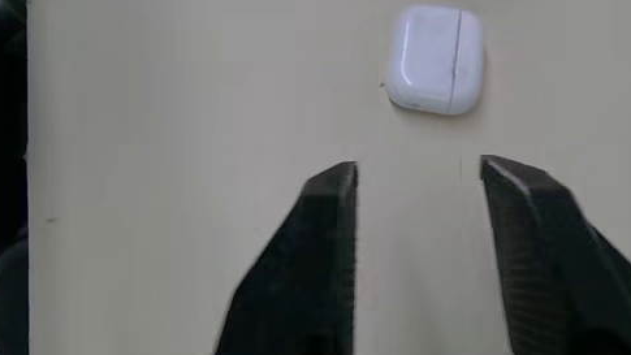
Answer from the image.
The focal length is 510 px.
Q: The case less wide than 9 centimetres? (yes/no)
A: Yes
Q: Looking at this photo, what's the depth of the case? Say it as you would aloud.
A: Twenty-three centimetres
